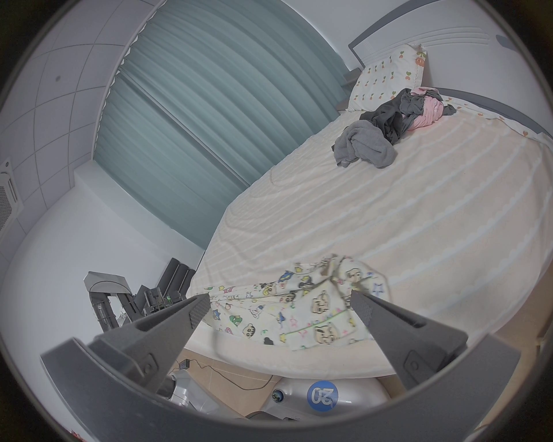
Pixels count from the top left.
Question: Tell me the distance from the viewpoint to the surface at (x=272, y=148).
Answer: about 1551 millimetres

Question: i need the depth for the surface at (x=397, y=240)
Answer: about 259 millimetres

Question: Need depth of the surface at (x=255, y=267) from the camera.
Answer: about 570 millimetres

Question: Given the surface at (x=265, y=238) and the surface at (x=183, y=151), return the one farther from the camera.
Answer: the surface at (x=183, y=151)

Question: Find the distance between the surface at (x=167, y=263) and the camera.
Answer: about 2059 millimetres

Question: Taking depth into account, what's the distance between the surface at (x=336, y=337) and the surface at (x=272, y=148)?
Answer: about 1684 millimetres

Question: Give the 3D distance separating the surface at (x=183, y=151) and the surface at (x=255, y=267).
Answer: about 1762 millimetres

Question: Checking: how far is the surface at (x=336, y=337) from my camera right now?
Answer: about 220 millimetres

